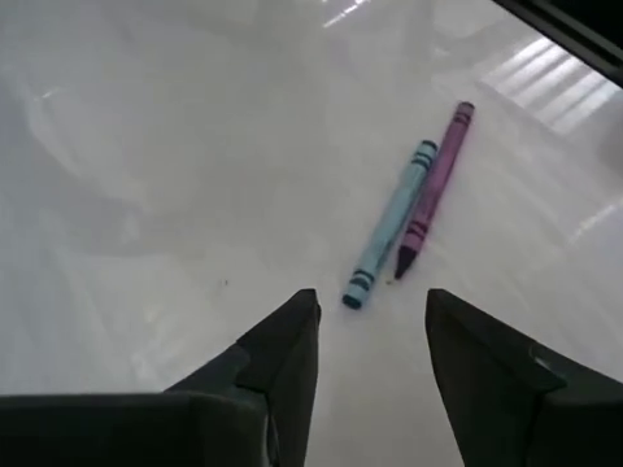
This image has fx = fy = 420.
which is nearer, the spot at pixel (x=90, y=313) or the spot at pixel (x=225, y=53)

Should be the spot at pixel (x=90, y=313).

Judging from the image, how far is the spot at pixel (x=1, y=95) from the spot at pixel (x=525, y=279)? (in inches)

That's roughly 11.7 inches.

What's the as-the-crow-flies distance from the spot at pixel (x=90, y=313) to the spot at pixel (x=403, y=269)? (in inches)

5.2 inches

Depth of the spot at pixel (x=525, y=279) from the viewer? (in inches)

Looks like 6.4 inches.

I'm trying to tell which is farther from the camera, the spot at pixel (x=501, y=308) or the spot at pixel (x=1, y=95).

It would be the spot at pixel (x=1, y=95).

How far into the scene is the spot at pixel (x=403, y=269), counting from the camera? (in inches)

About 6.6 inches from the camera.

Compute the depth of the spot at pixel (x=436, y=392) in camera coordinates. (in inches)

It's 5.8 inches away.

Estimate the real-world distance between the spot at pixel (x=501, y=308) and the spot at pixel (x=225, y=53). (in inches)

Best guess: 7.9 inches.

